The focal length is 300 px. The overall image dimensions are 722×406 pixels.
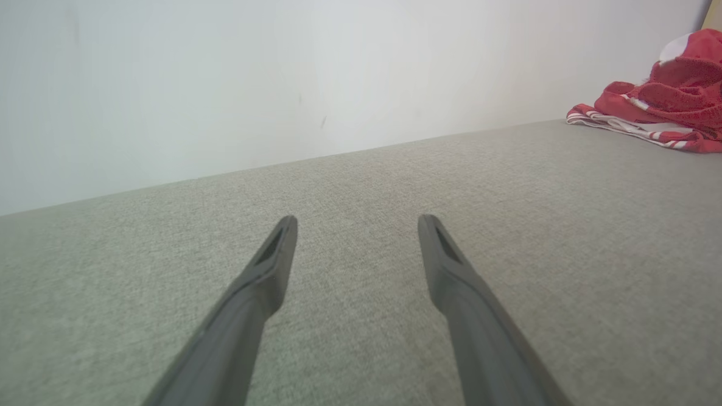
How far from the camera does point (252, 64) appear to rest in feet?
1.351

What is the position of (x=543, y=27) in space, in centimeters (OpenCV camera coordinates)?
(40.2, -38.8, 66.6)

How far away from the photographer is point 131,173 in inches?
15.15

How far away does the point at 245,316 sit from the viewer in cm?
7.0

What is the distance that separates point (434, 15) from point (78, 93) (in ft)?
1.744

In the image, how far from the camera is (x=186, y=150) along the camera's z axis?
0.410 meters

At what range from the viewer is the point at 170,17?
0.346m

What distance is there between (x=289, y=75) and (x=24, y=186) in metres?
0.360

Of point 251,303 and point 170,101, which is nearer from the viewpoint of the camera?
point 251,303

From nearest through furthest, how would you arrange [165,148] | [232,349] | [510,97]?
[232,349], [165,148], [510,97]

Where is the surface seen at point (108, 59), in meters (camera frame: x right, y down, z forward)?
(-0.292, -0.166, 0.330)

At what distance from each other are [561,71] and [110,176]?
903mm

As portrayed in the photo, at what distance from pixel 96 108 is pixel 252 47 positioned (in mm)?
205

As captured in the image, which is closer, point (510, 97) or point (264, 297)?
point (264, 297)

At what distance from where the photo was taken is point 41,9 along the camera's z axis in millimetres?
284

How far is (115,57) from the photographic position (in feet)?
1.094

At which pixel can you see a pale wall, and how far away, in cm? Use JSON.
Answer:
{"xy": [269, 63], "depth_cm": 42.3}

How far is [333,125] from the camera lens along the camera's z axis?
0.513m
